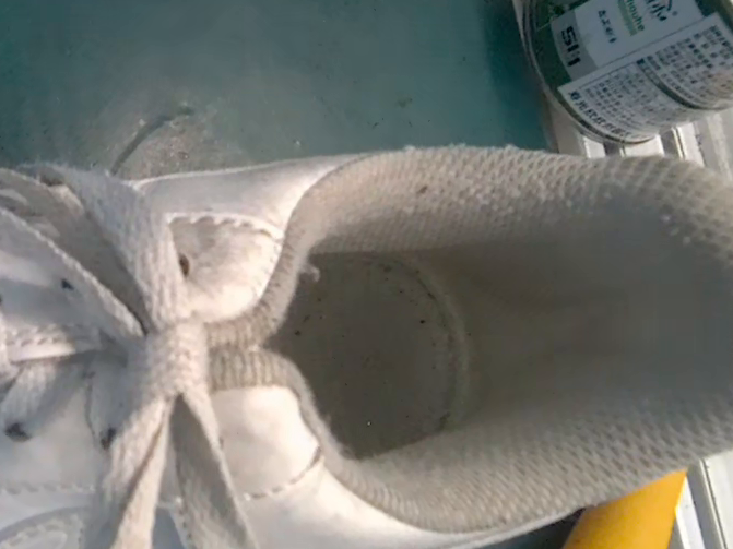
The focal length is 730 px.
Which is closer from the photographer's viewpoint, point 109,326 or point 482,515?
point 109,326

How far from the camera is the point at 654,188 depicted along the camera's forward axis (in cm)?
15.2

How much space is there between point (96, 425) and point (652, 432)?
0.098 m

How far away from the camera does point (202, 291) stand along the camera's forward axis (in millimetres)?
101

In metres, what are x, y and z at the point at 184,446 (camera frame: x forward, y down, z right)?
(0.096, 0.021, -0.023)

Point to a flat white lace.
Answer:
[146,537]

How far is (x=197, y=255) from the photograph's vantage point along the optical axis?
0.342ft

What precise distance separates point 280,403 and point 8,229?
0.045m

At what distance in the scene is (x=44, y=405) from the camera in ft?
0.319

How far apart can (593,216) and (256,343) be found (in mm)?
76

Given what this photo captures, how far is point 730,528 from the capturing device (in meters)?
0.320

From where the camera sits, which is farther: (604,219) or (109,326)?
(604,219)

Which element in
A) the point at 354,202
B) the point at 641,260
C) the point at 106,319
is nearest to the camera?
the point at 106,319

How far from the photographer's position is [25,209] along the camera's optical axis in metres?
0.104

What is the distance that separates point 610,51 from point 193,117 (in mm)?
144

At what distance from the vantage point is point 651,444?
6.02 inches

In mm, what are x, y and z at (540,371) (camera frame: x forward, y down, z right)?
(176, 18, 32)

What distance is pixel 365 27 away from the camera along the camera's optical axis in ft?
0.866
